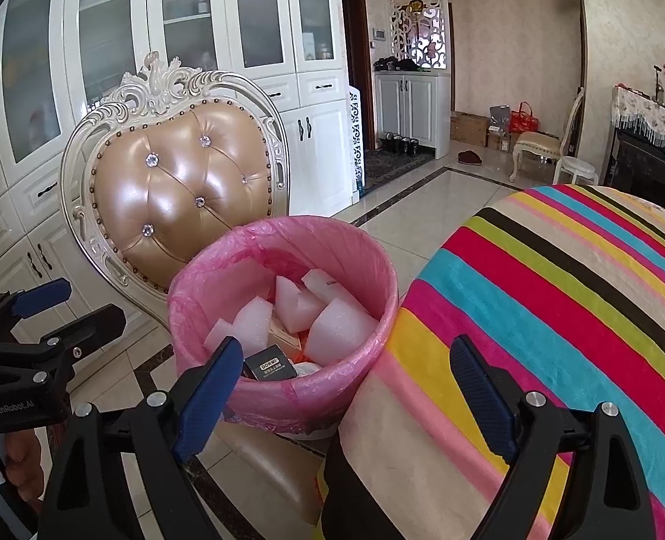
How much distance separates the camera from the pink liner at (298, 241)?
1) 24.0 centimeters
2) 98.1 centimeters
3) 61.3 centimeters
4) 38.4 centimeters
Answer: 4
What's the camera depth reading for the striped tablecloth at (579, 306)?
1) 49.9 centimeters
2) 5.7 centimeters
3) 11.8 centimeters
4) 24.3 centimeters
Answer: 4
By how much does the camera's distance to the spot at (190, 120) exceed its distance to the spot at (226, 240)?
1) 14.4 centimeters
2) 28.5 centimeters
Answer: 1
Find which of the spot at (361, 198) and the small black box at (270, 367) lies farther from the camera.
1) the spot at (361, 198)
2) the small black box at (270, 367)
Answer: 1
